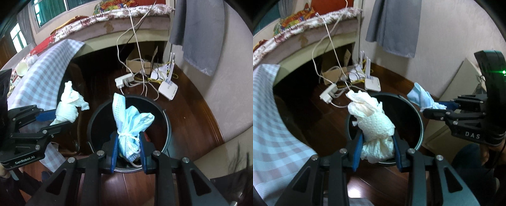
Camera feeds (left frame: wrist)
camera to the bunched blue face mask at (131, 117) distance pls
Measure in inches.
4.4

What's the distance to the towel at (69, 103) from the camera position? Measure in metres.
0.128

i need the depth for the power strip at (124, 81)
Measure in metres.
0.653

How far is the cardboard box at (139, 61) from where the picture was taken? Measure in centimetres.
65.8

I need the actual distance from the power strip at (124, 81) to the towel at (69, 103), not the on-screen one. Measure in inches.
22.1

